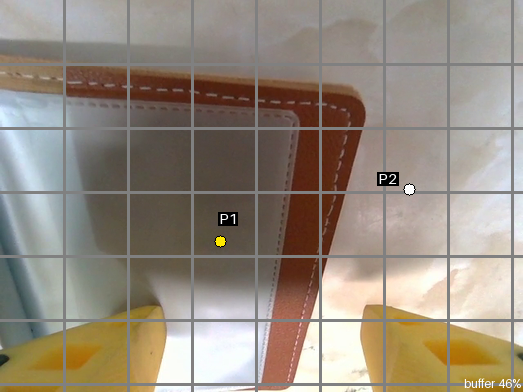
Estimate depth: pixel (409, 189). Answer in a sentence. I'd say 9.2 centimeters.
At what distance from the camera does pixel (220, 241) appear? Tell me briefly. Approximately 8.4 centimeters.
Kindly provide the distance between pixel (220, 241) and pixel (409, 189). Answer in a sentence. It's about 5.5 centimeters.
